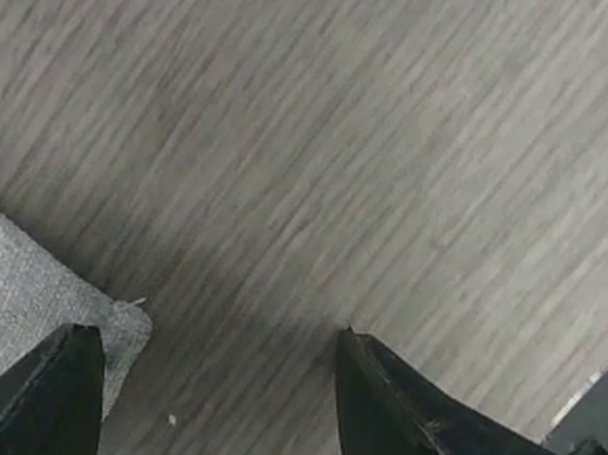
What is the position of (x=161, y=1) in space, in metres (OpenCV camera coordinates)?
(-0.025, -0.040, 0.145)

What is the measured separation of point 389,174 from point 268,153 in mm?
22

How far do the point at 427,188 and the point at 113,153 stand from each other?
57 mm

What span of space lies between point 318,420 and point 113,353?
1.61 inches

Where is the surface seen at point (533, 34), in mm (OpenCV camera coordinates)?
(40, -34, 148)

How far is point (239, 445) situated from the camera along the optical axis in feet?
0.51

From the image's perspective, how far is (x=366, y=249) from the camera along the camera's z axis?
0.15 metres

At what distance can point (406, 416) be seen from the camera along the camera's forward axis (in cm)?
10.1

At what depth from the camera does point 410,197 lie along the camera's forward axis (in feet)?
0.49

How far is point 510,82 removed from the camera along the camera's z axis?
0.15m

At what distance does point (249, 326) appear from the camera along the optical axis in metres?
0.15

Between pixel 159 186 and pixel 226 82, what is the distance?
0.02 meters

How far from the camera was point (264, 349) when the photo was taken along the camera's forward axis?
6.05 inches

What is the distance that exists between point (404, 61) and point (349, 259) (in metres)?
0.04

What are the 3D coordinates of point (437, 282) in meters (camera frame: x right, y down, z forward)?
(0.024, 0.010, 0.153)

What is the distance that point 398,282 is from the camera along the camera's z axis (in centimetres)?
15.2

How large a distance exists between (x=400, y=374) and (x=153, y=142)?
62 mm

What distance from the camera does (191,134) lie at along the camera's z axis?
148 millimetres
